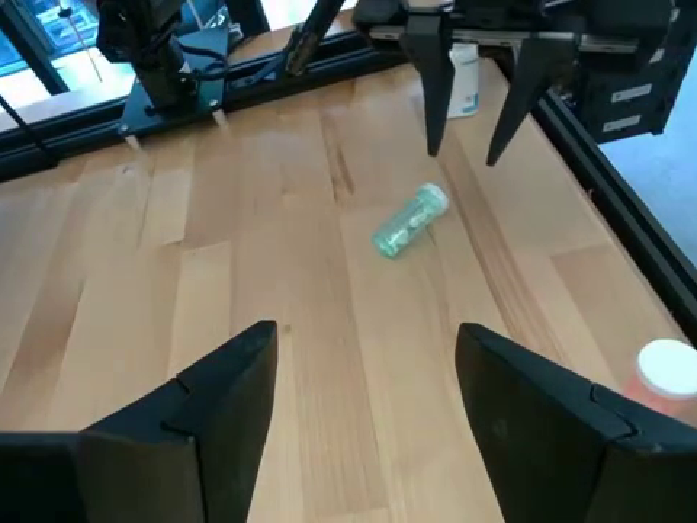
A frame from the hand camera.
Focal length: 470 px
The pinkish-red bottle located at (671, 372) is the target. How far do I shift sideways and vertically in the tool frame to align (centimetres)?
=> 14.1 cm right, 5.8 cm down
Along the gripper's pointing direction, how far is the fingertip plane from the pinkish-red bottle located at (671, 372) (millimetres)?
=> 80 mm
